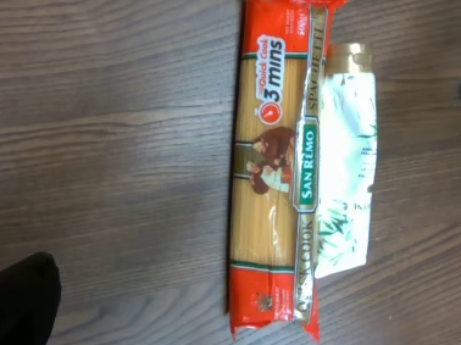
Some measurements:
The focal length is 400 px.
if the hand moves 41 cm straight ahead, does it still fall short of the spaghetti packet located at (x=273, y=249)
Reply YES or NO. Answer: NO
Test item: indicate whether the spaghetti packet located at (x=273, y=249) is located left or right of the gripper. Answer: right
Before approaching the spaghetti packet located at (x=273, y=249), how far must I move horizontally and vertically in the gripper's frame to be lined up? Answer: right 1.2 cm / down 16.2 cm
